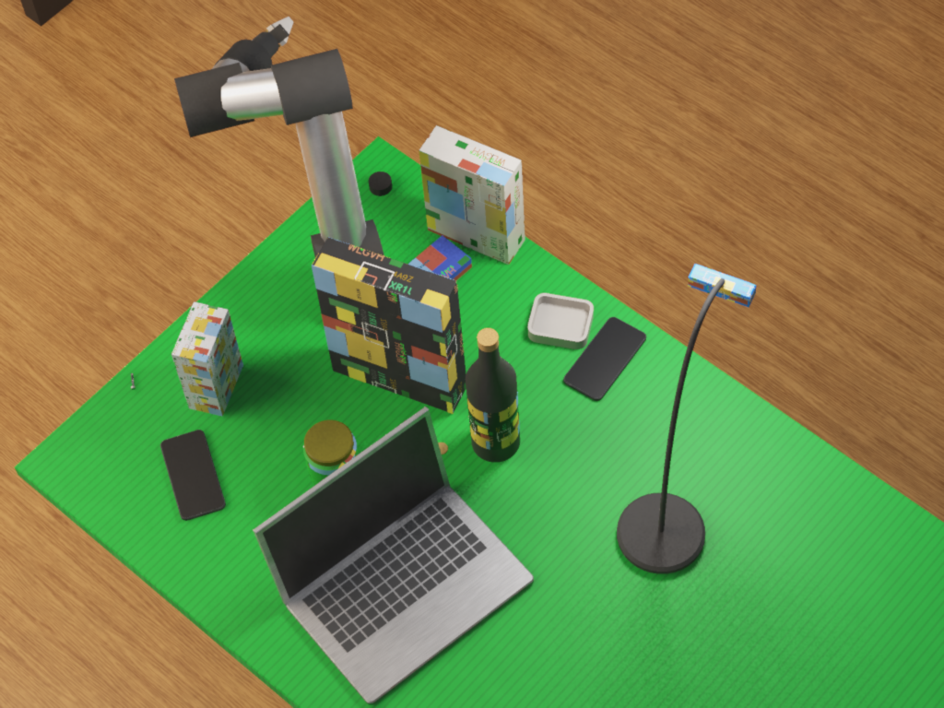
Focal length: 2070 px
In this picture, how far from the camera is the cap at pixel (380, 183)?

11.3 feet.

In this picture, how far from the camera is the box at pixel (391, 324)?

10.1 feet.

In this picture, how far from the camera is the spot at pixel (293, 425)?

10.6 feet.

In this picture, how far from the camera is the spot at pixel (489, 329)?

9.7 feet.

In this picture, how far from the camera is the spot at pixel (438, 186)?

10.8 feet.

